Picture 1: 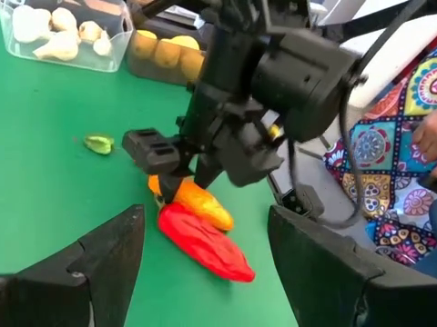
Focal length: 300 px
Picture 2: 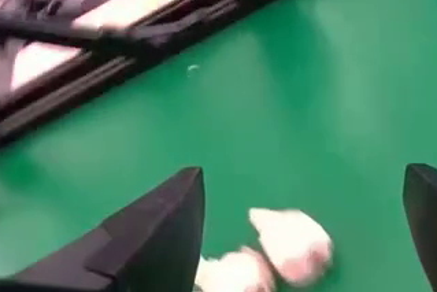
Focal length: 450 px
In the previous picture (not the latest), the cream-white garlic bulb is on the left.
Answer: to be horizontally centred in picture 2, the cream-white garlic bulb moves left.
